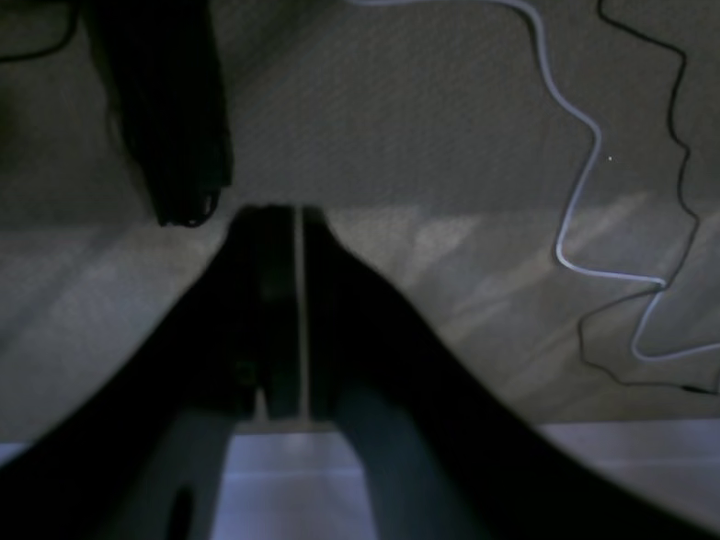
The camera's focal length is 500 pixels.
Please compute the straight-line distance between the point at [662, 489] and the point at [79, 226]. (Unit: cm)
132.4 centimetres

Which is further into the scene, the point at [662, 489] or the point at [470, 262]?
the point at [662, 489]

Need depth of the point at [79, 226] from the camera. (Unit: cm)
70.8 centimetres

